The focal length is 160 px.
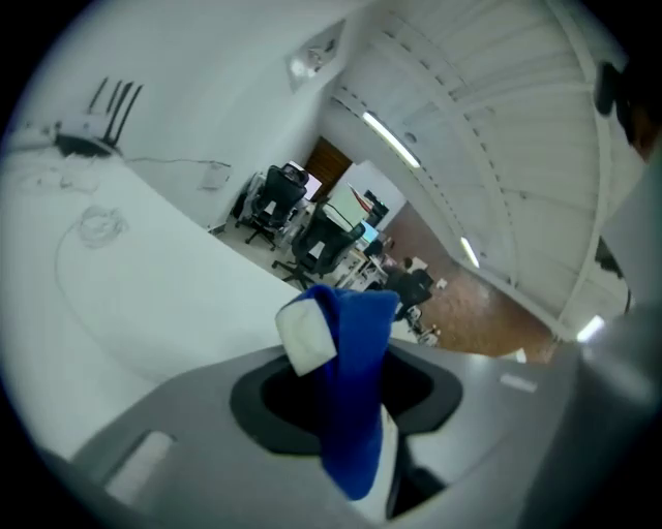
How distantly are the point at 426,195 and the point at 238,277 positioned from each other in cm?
419.3

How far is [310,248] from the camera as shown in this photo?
145.3cm

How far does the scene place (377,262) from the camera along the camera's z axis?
2.55 metres

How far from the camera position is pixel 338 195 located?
47.43 inches

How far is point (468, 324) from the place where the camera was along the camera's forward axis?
10.668 feet

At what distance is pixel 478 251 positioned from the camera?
3415 mm

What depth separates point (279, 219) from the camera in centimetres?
182.2

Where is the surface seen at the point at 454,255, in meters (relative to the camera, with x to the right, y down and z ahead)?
(3.745, -0.198, 4.320)

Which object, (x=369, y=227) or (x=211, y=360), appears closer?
(x=211, y=360)

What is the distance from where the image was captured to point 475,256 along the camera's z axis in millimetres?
3092

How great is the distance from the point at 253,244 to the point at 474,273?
562.4 cm

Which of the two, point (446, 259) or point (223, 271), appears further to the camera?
point (446, 259)

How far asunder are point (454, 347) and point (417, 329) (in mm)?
1247

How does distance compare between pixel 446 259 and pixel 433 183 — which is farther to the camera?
pixel 446 259

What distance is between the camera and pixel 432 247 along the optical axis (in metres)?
5.44

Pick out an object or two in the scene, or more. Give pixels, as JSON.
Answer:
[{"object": "cloth", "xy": [353, 413]}]

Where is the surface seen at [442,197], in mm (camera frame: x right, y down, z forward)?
(2405, -1481, 3055)

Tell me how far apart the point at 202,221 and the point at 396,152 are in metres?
3.46
